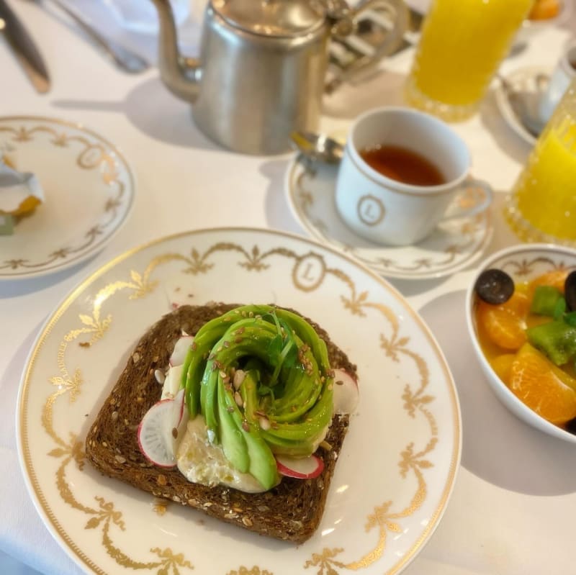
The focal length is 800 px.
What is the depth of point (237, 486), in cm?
40.3
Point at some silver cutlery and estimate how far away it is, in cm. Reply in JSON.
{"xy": [527, 102], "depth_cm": 66.4}
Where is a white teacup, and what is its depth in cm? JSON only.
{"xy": [397, 198], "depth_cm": 50.4}
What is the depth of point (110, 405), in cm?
42.5
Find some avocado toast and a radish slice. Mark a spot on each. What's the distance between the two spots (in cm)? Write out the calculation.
Avocado toast: at (172, 485), depth ≈ 40.5 cm
Radish slice: at (163, 430), depth ≈ 41.2 cm
Offset in the image plane ≈ 2.7 cm
Depth offset = 41.2 − 40.5 = 0.7 cm
Distance = √(offset in the image plane² + depth offset²) = √(2.7² + 0.7²) = 2.8 cm
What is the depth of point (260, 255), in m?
0.50
